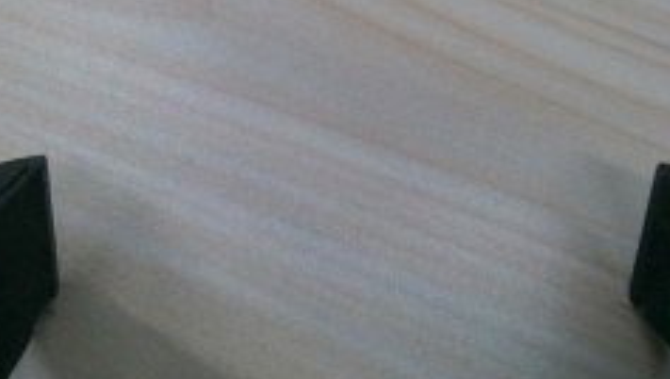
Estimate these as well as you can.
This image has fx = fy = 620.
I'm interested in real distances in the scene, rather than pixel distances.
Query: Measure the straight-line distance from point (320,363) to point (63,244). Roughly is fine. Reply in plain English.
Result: My estimate is 5 cm.
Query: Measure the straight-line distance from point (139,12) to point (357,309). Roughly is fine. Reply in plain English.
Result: My estimate is 7 cm.
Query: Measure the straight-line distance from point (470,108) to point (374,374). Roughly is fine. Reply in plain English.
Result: My estimate is 5 cm.
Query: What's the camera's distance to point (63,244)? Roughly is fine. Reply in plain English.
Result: Maybe 10 cm.
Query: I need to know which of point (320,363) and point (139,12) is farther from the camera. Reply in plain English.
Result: Point (139,12) is farther.
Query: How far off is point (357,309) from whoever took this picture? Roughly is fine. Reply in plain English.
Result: 10 cm.
